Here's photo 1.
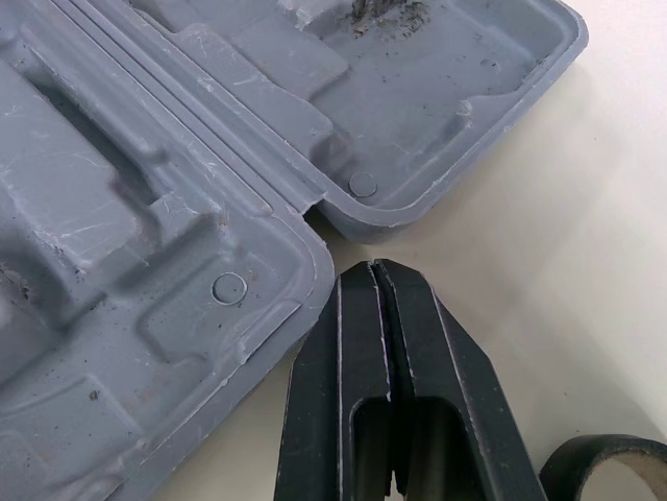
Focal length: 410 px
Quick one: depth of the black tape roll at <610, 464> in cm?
9.8
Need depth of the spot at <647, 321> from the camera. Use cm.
11.5
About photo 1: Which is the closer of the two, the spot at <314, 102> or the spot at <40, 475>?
spot at <40, 475>
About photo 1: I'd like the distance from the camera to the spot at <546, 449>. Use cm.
9.4
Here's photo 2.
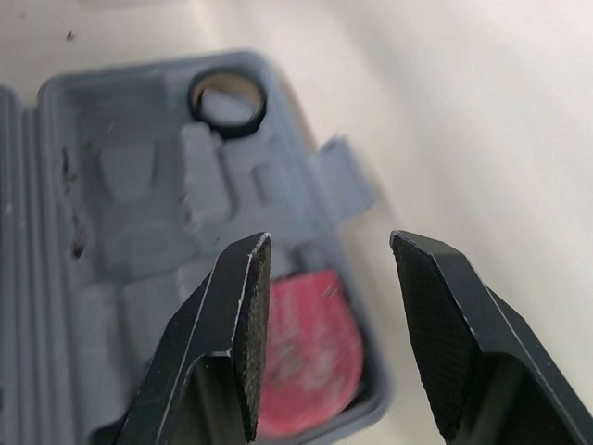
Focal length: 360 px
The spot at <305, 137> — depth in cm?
20.5
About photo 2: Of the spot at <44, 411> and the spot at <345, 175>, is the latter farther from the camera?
yep
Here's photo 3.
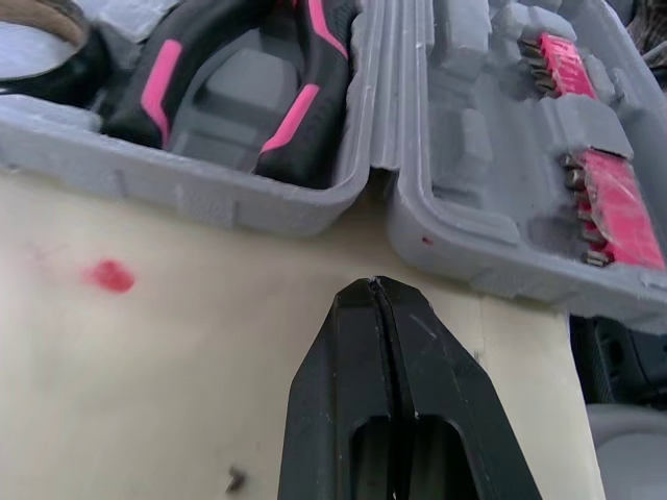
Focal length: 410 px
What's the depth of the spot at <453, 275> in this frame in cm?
10.7
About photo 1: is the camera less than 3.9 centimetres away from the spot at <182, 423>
nope
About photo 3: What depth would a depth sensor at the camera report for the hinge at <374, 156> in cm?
10.2
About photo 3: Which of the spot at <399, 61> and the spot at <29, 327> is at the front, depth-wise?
spot at <29, 327>
